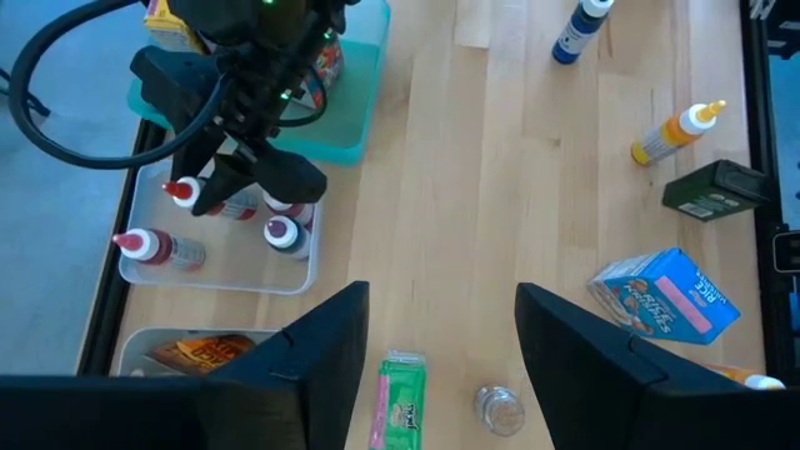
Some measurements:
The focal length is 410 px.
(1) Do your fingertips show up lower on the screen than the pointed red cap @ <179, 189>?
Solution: Yes.
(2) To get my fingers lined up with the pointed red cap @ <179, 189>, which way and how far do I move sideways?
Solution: Roughly 8.0 inches to the left for the pointed red cap @ <179, 189>.
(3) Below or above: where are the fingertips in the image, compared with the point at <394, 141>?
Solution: The fingertips appear below the point at <394, 141> in the image.
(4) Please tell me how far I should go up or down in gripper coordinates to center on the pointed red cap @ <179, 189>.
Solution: The up/down move of the end effector in its own frame that lines it up with the pointed red cap @ <179, 189> is 1.2 inches down.
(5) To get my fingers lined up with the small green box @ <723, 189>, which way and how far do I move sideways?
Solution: Roughly 12.1 inches to the right for the small green box @ <723, 189>.
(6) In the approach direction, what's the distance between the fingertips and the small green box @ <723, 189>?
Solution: Around 11.5 inches to go.
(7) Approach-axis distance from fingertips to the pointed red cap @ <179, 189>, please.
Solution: Approximately 9.4 inches.
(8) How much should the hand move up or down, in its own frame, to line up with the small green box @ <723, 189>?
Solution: The up/down offset of the small green box @ <723, 189> from the tool axis, in the gripper frame, is 1.7 inches down.
